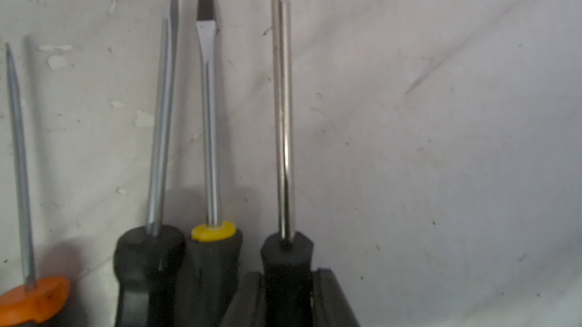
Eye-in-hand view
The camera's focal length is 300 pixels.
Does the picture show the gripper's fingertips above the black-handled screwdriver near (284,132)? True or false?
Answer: false
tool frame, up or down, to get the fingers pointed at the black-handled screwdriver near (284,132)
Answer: up
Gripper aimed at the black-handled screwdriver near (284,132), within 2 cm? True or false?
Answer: false
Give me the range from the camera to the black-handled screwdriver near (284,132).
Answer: 11 cm
